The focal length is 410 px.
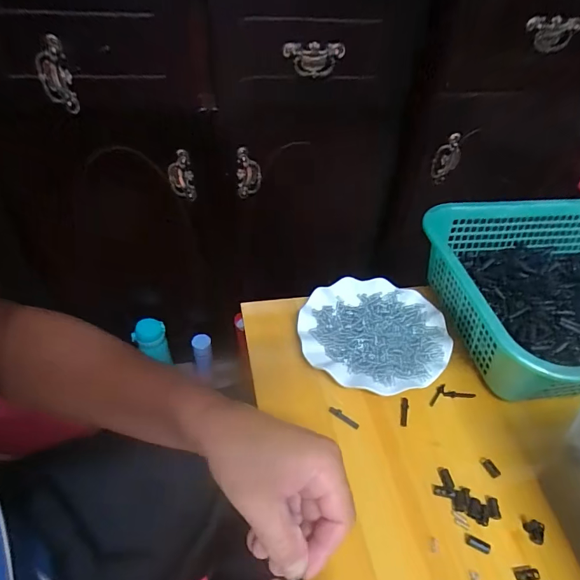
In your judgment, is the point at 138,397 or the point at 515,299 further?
the point at 515,299

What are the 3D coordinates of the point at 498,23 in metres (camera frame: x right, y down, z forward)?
(0.293, -0.367, 0.622)

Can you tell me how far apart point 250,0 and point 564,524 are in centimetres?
73.9

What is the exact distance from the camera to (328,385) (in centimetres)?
45.1

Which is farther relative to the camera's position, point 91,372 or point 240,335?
point 240,335

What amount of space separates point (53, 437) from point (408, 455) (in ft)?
1.291

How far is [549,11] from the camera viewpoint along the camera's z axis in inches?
24.90

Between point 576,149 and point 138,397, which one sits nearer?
point 138,397

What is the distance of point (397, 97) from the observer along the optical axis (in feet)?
2.301

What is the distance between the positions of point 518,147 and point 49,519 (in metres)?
0.879

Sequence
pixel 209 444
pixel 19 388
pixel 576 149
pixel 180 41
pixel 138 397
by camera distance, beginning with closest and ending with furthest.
pixel 209 444
pixel 138 397
pixel 19 388
pixel 180 41
pixel 576 149

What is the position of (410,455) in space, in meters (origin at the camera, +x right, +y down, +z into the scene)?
(0.124, 0.171, 0.401)

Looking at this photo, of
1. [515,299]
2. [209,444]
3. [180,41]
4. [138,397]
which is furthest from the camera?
[180,41]

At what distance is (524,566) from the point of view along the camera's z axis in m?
0.328

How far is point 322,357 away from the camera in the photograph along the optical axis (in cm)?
47.3

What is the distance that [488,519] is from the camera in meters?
0.355

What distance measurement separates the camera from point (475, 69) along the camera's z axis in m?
0.661

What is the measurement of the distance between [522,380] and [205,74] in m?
0.574

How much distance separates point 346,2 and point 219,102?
0.233 meters

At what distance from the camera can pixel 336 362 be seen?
0.471 meters

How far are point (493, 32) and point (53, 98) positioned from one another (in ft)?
2.029

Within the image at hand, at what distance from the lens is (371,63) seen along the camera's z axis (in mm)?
654

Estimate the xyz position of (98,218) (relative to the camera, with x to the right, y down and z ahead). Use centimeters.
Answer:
(-36.5, -13.0, 81.9)
